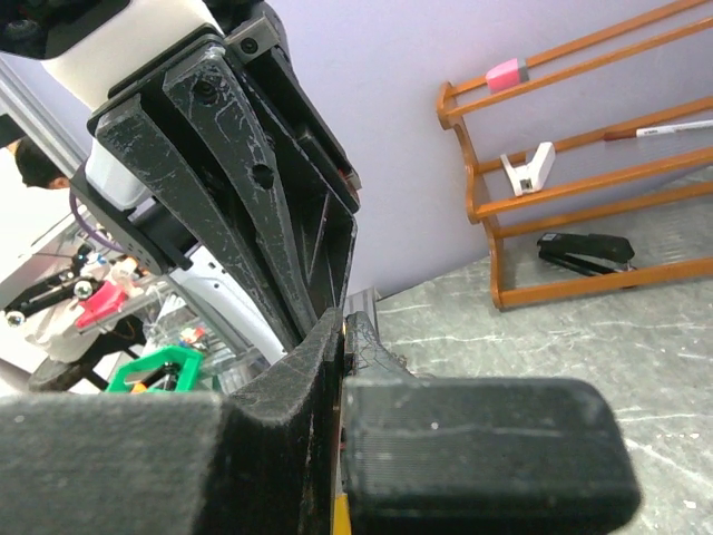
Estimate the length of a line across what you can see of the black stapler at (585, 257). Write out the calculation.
Actual size ≈ 6.0 cm
Edges: (585, 234), (585, 274)
Apparent size = 274 - 234 = 40 px
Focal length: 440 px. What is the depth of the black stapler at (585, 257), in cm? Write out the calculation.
Distance from the camera = focal length * actual size / apparent size = 440 * 6.0 / 40 = 66.0 cm
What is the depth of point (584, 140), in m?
0.642
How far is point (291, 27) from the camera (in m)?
0.615
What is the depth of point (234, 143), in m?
0.152
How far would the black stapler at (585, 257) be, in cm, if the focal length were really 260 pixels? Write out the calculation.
Distance from the camera = focal length * actual size / apparent size = 260 * 6.0 / 40 = 39.0 cm
